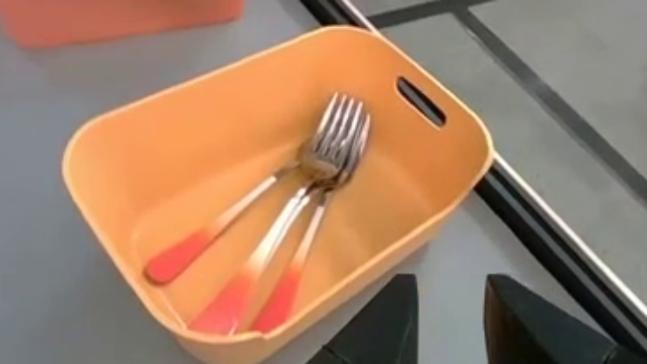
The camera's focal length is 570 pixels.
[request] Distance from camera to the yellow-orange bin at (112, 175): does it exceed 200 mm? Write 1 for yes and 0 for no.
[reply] 1
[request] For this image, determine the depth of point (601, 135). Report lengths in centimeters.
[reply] ~169.3 cm.
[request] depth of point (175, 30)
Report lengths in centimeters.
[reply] ~48.6 cm.
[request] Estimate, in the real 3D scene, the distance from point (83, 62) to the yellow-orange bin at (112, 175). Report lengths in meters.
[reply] ~0.162 m.
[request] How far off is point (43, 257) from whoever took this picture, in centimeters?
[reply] ~35.0 cm.
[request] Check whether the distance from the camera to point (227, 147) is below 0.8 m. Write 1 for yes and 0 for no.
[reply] 1
